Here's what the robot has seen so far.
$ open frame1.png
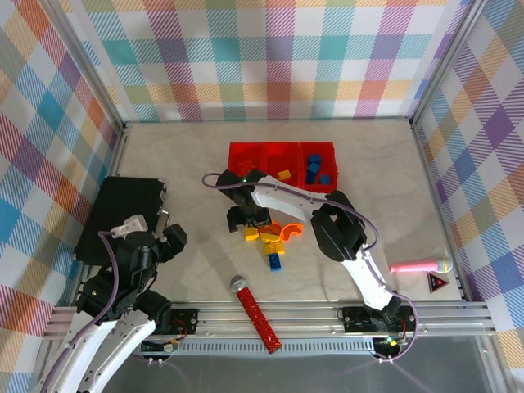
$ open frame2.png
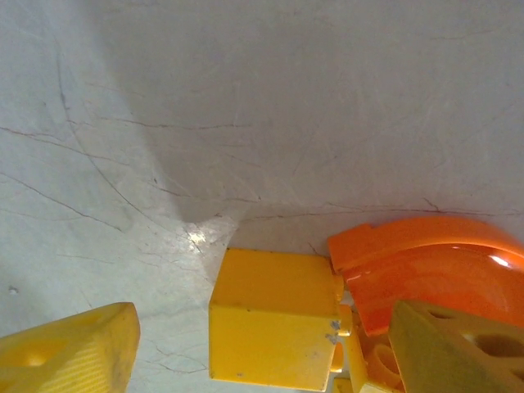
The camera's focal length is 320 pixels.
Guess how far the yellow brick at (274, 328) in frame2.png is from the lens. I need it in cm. 9.4
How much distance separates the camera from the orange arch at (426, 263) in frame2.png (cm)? 10.2
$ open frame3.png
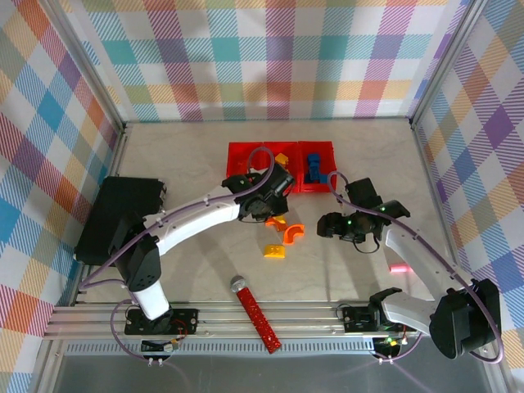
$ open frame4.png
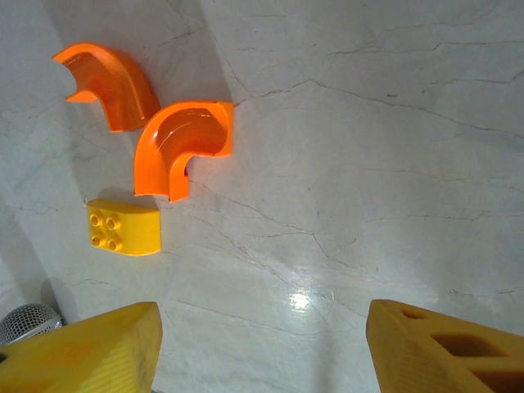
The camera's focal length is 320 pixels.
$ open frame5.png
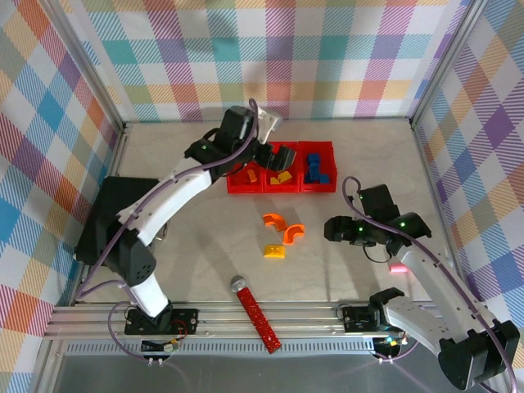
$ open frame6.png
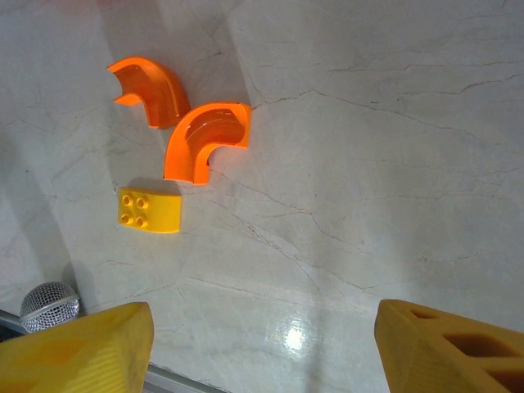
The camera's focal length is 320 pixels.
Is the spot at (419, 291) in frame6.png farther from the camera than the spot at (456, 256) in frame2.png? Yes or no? yes
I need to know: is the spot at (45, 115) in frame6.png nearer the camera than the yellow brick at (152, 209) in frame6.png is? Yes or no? no
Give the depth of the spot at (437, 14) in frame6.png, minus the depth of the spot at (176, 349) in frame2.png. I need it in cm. 4.6
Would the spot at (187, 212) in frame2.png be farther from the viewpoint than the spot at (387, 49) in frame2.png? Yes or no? yes
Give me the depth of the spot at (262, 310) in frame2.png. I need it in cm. 9.5
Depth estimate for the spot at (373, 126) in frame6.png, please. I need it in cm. 20.9
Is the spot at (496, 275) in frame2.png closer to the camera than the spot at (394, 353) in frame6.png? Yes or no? no
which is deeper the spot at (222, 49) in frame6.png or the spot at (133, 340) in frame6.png spot at (222, 49) in frame6.png
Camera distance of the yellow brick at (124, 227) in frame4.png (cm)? 22.5
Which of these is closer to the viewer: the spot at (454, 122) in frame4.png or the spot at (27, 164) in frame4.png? spot at (454, 122) in frame4.png
